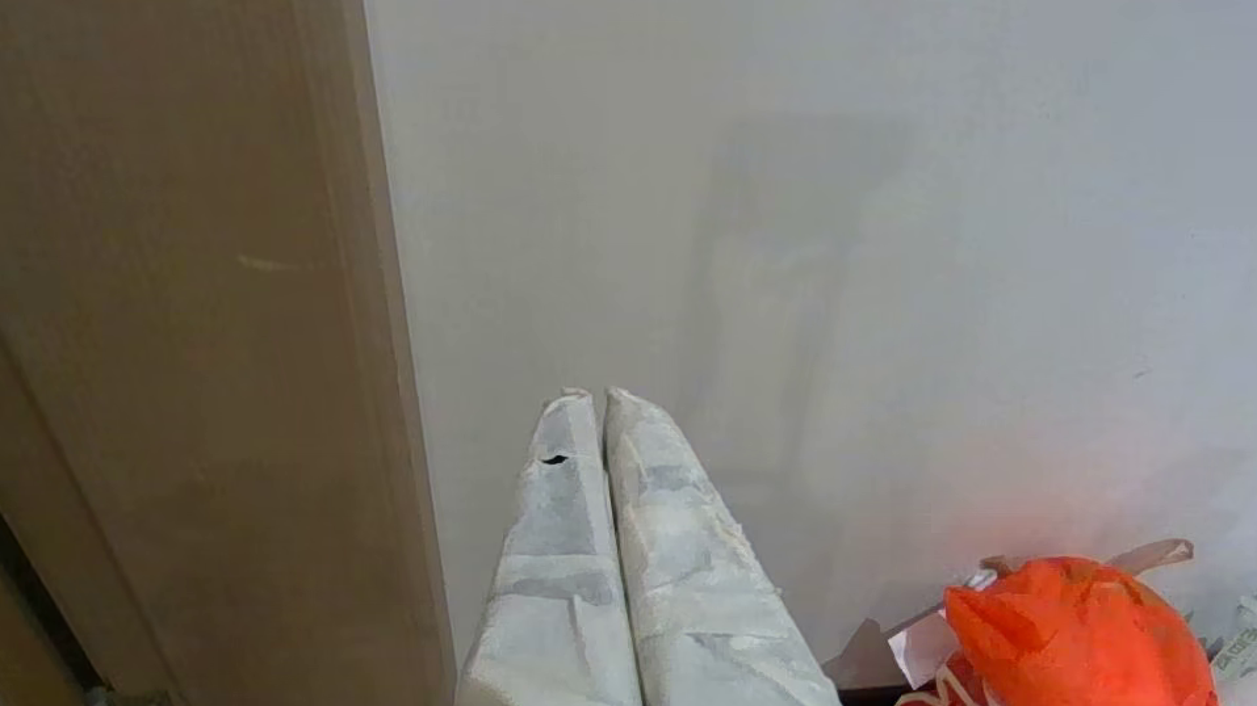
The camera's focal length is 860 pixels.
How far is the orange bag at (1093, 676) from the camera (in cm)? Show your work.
True span ≈ 18.0 cm
Edge pixels: (1000, 698), (1203, 652)
Span in the image = √((1203 − 1000)² + (698 − 652)²) = 208 px
Depth = focal length × true span ÷ span in the image = 860 × 18.0 ÷ 208 = 74.4 cm
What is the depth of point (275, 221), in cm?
39.5
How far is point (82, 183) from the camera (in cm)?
37.8
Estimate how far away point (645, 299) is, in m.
0.62
